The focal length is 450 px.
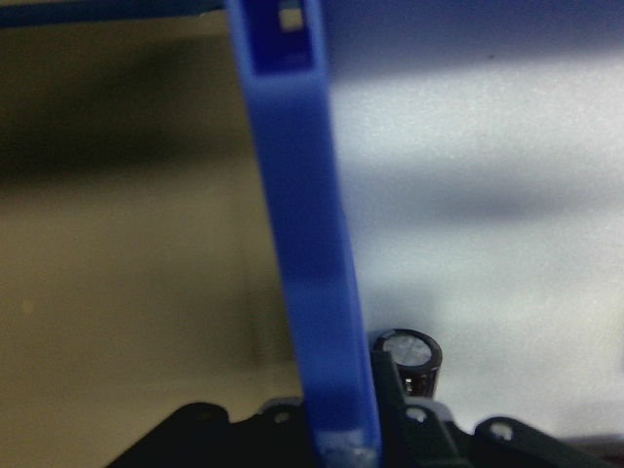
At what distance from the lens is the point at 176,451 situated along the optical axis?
99 millimetres

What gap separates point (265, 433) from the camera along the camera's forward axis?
4.17 inches

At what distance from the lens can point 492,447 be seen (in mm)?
99

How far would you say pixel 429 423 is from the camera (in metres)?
0.108

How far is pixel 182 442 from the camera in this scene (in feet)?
0.336

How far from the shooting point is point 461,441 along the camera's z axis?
4.10 inches
